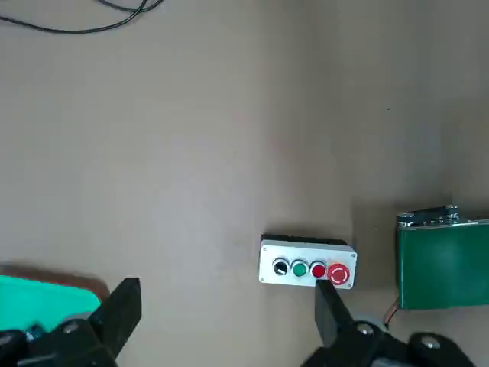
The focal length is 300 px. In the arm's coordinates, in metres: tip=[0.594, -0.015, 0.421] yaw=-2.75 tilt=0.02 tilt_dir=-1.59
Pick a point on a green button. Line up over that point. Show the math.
Green button: pixel (299, 269)
Going straight down, the gripper lands at: (243, 189)
Error right in the picture ≈ 0.099 m
Error up in the picture ≈ -0.133 m
Picture right, in the arm's axes = (cos(yaw), sin(yaw)) = (cos(-2.75), sin(-2.75)) = (-0.924, -0.382)
Picture up, in the arm's axes = (-sin(yaw), cos(yaw)) = (0.382, -0.924)
Move = error right · picture right + error up · picture up = 0.099 · (-0.924, -0.382) + (-0.133) · (0.382, -0.924) = (-0.142, 0.085) m
New position = tip + move = (0.594, -0.015) + (-0.142, 0.085) = (0.452, 0.070) m
Length of the move = √((-0.142)² + 0.085²) = 0.165 m
Lined up already (within 0.02 m)? 0.165 ≥ 0.02, so no
